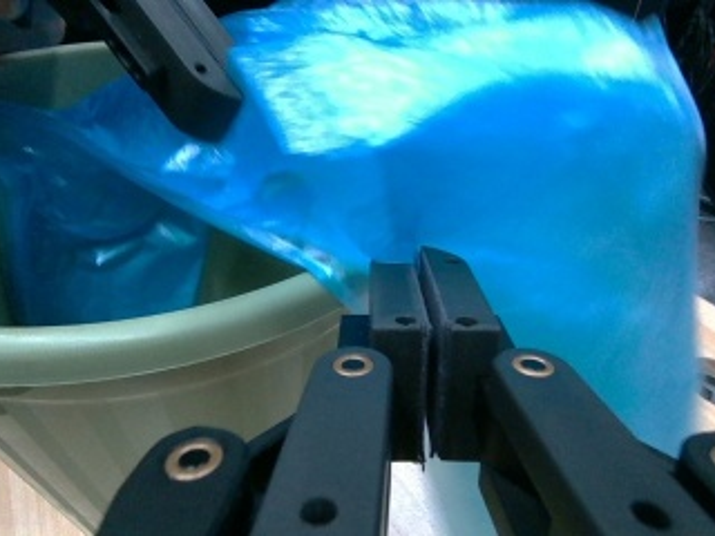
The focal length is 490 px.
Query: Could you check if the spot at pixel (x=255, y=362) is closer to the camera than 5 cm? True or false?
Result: false
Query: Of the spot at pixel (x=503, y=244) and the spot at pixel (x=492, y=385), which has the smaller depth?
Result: spot at pixel (x=492, y=385)
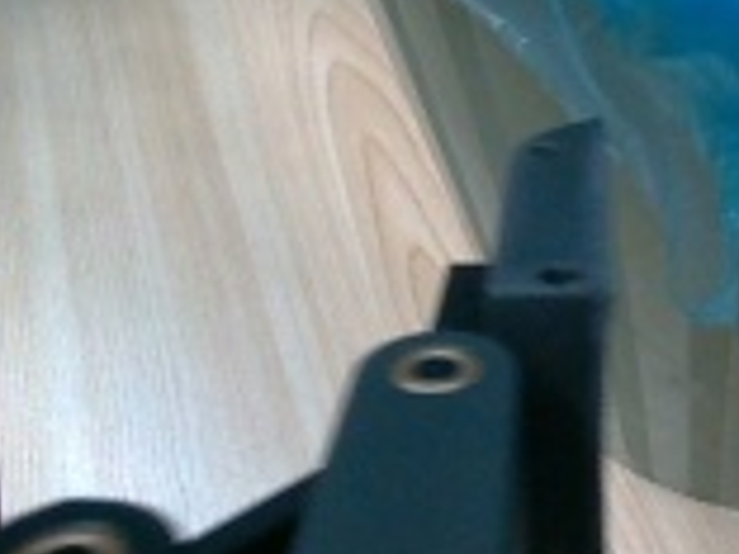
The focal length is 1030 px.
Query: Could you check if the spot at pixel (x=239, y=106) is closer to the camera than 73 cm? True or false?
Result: true
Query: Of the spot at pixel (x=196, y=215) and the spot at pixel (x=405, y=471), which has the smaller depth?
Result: spot at pixel (x=405, y=471)
